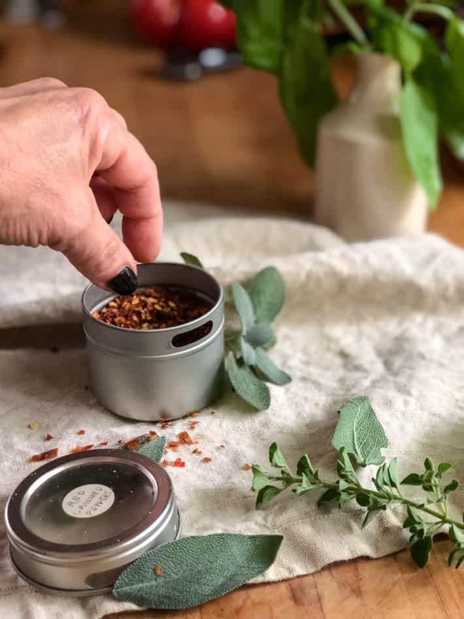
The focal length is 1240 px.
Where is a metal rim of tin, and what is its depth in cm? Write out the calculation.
Pixel: (93, 549)
Opposite edges: (10, 546), (172, 491)
Size in pixels = sqrt((172 - 10)^2 + (546 - 491)^2) = 171 px
Actual size ≈ 6.2 cm
Distance = focal length * actual size / size in pixels = 1240 * 6.2 / 171 = 45.0 cm
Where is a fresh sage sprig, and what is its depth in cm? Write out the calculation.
Pixel: (253, 335)
Opposite edges: (255, 275), (259, 410)
Size in pixels = sqrt((259 - 255)^2 + (410 - 275)^2) = 135 px
Actual size ≈ 6.1 cm
Distance = focal length * actual size / size in pixels = 1240 * 6.1 / 135 = 56.0 cm
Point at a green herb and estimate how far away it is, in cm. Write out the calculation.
Pixel: (195, 570)
Opposite edges: (113, 592), (279, 546)
Size in pixels = sqrt((279 - 113)^2 + (592 - 546)^2) = 172 px
Actual size ≈ 6.2 cm
Distance = focal length * actual size / size in pixels = 1240 * 6.2 / 172 = 44.7 cm
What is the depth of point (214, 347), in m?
0.525
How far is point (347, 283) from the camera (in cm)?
61.8
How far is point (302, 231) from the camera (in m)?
0.685
